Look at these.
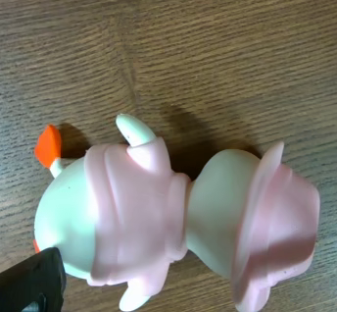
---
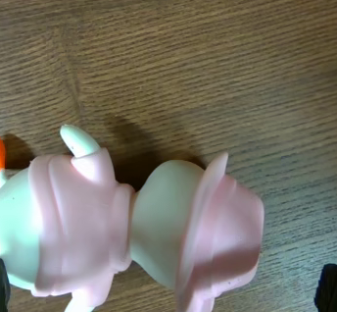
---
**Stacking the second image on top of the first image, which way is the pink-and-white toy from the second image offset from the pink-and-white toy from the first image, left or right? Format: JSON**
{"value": "left"}

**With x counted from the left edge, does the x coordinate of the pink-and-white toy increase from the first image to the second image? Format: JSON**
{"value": "no"}

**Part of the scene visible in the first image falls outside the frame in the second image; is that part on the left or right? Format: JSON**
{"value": "left"}

